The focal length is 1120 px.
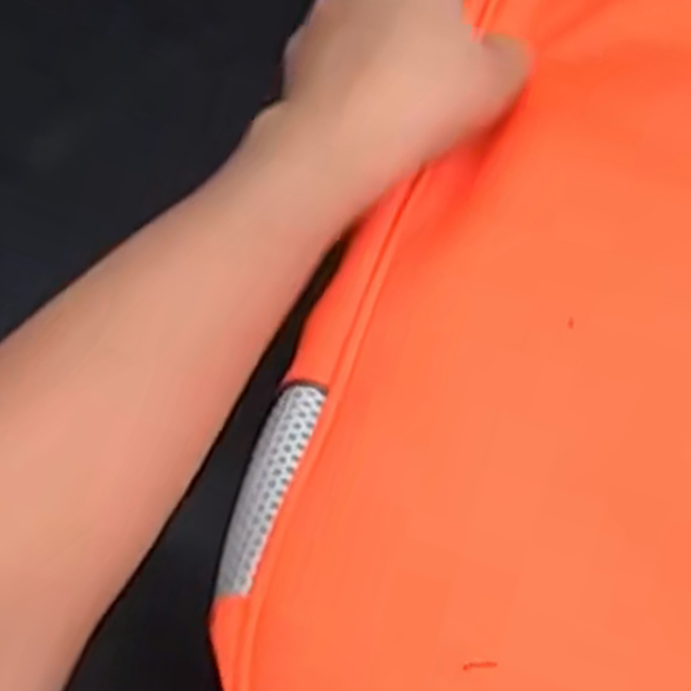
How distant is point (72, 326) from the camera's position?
30.1 centimetres

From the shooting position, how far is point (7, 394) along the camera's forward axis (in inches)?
11.33

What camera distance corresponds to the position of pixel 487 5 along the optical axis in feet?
1.473

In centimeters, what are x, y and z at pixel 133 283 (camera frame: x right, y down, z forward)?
(-6.0, -1.8, 31.0)

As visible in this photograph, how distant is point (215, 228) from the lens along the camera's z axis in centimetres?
32.3

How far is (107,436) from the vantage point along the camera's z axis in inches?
11.57

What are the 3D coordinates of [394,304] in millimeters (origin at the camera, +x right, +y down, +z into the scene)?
(15, -13, 359)

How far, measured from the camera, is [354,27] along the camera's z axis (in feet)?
1.214

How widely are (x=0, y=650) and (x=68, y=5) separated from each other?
563 millimetres

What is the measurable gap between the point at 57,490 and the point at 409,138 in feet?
0.540

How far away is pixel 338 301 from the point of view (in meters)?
0.366

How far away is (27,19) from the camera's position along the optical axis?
0.714 m

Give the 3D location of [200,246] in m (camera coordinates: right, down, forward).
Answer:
(-0.042, -0.029, 0.319)

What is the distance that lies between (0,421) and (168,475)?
5.1cm

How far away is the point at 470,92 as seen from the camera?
0.387 m
